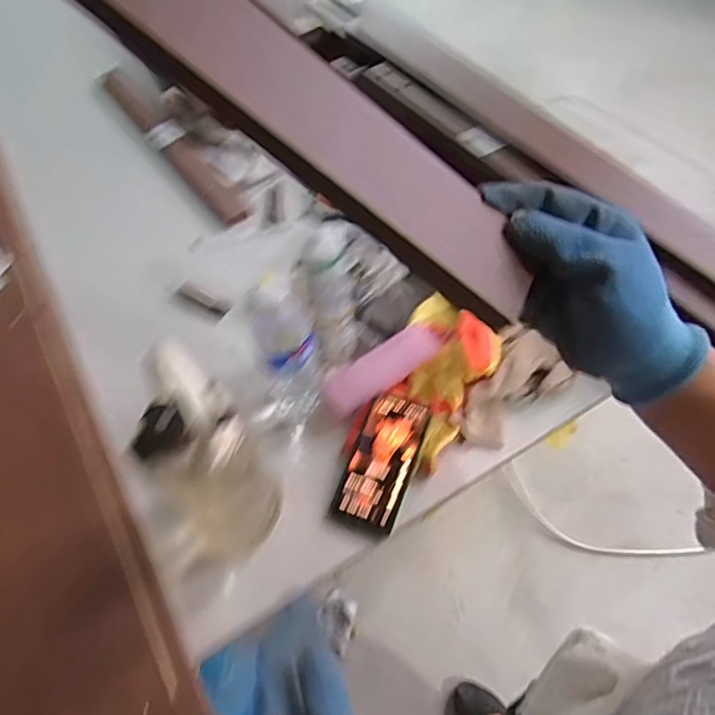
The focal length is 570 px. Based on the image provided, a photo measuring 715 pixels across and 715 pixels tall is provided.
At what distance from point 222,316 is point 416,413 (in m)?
0.334

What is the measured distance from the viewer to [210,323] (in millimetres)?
838

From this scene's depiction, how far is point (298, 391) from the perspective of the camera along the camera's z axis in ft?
2.407

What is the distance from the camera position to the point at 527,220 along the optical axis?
0.322 m

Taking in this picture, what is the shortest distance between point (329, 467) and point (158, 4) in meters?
0.529

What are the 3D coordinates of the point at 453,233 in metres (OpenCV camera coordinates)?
(0.051, -0.066, 0.306)

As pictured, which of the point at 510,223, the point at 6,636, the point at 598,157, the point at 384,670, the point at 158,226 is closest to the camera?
the point at 510,223

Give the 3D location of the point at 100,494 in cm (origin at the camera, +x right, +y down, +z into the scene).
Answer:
(-30.9, 16.5, 69.0)

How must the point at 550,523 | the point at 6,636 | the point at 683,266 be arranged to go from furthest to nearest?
the point at 550,523 > the point at 683,266 > the point at 6,636

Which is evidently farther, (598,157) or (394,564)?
(394,564)

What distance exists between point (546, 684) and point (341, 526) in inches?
10.56

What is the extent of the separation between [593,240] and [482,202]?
0.064 metres

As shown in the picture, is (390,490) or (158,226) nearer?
(390,490)

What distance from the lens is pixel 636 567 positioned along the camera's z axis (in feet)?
4.458

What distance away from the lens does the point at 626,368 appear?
335 mm

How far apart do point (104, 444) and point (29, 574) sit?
0.557 feet

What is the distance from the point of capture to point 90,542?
65.1 centimetres

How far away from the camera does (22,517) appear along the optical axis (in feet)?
2.174

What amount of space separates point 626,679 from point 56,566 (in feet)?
1.859

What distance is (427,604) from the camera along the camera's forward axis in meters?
1.349

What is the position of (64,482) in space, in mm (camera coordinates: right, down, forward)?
(-356, 151, 697)

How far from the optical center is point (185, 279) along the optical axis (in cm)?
90.5

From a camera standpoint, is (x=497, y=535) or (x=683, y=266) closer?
(x=683, y=266)
